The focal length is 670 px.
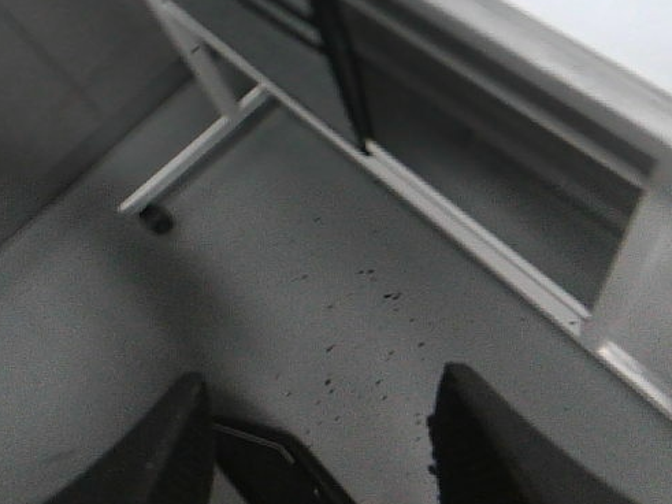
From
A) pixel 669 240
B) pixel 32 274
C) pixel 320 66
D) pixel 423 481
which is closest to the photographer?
pixel 669 240

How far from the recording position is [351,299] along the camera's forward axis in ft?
3.739

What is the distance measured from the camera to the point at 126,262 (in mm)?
1257

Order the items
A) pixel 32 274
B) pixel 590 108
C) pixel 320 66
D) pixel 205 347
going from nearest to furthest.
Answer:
1. pixel 590 108
2. pixel 320 66
3. pixel 205 347
4. pixel 32 274

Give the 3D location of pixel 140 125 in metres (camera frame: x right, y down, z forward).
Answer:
(-0.399, -0.258, 1.359)

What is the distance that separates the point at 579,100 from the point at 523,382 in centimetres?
78.5

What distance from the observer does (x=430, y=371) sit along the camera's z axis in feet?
3.499

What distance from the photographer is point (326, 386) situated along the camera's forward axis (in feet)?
3.583

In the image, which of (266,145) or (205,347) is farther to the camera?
(266,145)

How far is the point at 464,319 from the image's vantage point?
108.7 cm

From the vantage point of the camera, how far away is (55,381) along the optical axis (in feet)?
3.910

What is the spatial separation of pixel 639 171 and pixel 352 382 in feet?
2.487

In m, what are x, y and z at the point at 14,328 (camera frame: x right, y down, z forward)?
(-0.597, 0.141, 1.248)

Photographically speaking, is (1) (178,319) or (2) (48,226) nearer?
(1) (178,319)

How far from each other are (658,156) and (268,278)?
0.919 metres

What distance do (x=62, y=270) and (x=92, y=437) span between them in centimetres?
32.8

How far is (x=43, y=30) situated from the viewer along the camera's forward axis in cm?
106.0

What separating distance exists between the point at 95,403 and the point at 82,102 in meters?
0.536

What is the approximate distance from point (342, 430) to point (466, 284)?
1.013ft

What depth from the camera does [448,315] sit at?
1.095 meters

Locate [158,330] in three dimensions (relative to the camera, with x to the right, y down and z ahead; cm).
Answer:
(-31.6, 13.9, 119.1)

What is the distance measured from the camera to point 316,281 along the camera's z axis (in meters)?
1.166

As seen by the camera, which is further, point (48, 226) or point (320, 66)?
point (48, 226)
